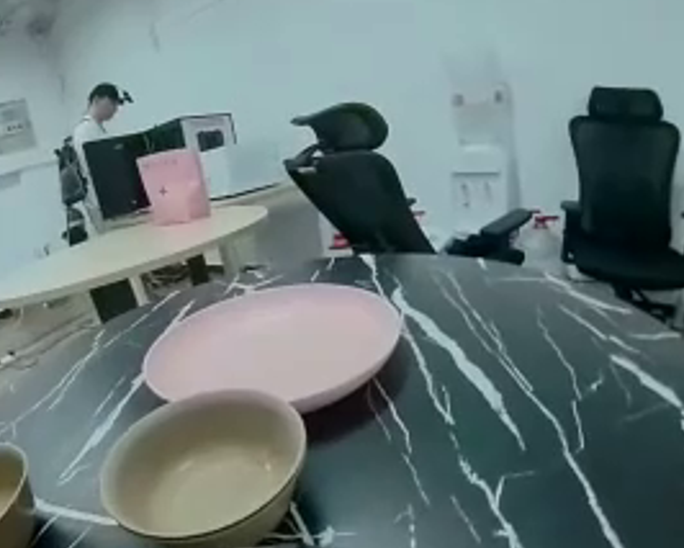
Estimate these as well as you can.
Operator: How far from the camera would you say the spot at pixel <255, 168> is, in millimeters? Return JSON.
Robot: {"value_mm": 2113}
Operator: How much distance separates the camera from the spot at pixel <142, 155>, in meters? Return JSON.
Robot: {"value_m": 2.24}
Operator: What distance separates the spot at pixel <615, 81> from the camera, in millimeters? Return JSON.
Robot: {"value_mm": 1614}
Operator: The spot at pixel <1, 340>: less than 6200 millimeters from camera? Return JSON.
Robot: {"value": true}
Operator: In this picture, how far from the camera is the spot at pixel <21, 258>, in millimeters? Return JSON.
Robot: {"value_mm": 3408}
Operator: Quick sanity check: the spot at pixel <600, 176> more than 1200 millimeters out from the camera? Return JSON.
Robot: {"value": true}
